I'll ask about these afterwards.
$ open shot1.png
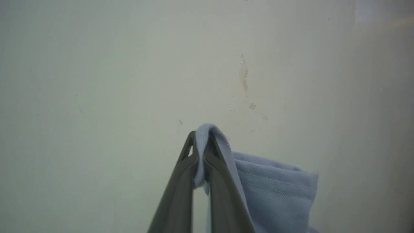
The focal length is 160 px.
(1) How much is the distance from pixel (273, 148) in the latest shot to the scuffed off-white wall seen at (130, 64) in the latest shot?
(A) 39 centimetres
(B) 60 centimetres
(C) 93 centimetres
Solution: (A)
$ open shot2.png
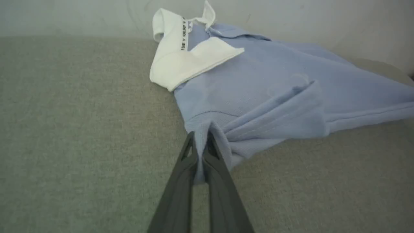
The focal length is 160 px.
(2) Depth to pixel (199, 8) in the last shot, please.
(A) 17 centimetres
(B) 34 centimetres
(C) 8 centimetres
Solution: (B)
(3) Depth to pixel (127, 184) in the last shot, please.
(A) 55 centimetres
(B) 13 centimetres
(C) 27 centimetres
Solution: (B)
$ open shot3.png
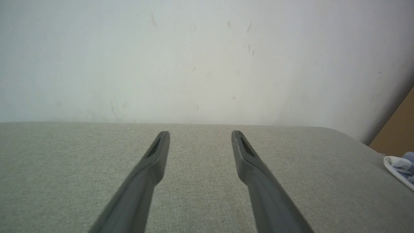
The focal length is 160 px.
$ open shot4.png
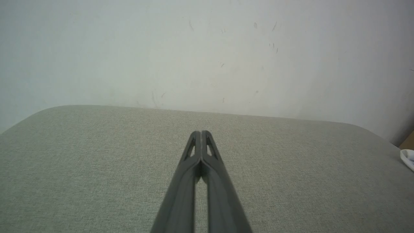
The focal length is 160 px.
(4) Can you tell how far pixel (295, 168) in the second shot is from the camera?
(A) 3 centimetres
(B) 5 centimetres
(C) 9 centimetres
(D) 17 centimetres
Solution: (D)
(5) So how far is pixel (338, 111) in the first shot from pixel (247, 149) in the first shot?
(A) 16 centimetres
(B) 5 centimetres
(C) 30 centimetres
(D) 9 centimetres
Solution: (C)
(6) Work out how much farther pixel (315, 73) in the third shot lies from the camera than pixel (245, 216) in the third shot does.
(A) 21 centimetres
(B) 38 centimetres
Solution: (B)
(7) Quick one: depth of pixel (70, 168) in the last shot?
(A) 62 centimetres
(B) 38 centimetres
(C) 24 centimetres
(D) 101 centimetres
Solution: (C)
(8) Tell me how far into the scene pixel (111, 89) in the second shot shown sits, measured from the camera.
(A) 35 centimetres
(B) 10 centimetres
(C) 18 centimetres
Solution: (C)
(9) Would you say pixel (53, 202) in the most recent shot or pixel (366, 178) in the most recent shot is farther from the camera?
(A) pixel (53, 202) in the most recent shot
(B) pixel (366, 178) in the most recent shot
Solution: (B)
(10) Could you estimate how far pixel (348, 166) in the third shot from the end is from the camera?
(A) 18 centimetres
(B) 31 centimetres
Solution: (A)
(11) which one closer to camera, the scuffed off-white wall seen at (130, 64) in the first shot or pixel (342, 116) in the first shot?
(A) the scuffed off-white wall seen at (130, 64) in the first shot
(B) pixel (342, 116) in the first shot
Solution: (A)
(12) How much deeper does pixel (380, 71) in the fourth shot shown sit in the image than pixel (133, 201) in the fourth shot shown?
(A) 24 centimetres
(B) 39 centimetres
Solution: (B)
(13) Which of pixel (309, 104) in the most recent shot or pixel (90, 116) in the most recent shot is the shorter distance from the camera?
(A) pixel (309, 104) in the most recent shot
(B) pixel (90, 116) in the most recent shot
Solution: (B)
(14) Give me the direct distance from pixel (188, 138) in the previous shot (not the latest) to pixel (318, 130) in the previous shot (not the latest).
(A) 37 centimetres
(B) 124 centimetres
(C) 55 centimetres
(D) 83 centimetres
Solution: (A)
